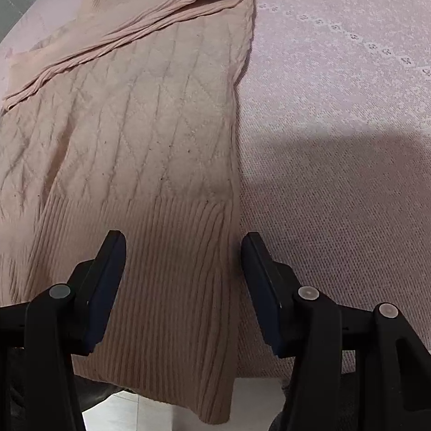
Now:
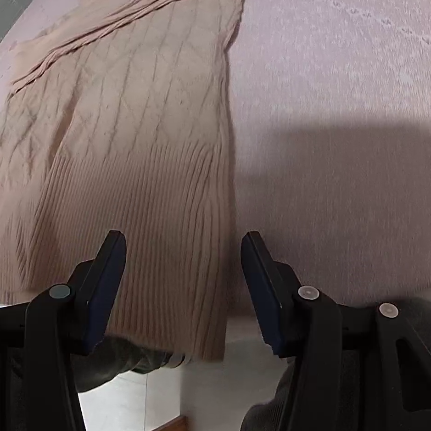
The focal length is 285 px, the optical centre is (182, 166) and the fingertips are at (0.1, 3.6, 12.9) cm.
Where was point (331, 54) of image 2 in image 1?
[350, 97]
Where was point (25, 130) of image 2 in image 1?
[17, 156]
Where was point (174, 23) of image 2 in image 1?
[179, 47]
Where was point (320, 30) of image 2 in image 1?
[338, 68]
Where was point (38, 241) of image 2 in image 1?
[33, 285]
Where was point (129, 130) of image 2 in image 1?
[130, 172]
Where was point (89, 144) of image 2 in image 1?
[85, 185]
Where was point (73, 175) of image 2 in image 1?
[68, 220]
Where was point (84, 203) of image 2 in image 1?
[80, 251]
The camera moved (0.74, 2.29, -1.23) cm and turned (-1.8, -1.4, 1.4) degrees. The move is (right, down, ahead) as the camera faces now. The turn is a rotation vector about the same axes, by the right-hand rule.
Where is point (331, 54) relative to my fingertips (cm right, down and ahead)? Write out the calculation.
In image 1: (350, 97)
Lens distortion: noticeable, but triangulation still works here
Without the rotation = (350, 97) rotated by (1.8, 1.4, -1.4) degrees = (359, 82)
Parallax in x = 359 - 331 = 28 px
Pixels from centre = 359 - 182 = 177 px
Depth = (focal length × move right - pixels from centre × move ahead) / parallax = (285 × 0.74 - 177 × (-1.23)) / 28 = (210.9 - (-217.71)) / 28 = 428.61 / 28 = 15.3 cm
Right of the camera ≈ 9.5 cm
Down from the camera ≈ -7.2 cm
From the fingertips = (right, down, depth) - fingertips = (9.5, -7.2, 15.3) - (0.1, 3.6, 12.9) = (9.4, -10.8, 2.4) cm
Between the fingers? no
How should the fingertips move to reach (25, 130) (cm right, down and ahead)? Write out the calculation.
In image 1: (17, 156)
Lens distortion: too large to triangulate
Estimated depth ≈ 26.8 cm
Right of the camera ≈ -16.7 cm
Down from the camera ≈ -3.9 cm
From the fingertips = (right, down, depth) - fingertips = (-16.7, -3.9, 26.8) - (0.1, 3.6, 12.9) = (-16.8, -7.5, 13.9) cm
Between the fingers? no
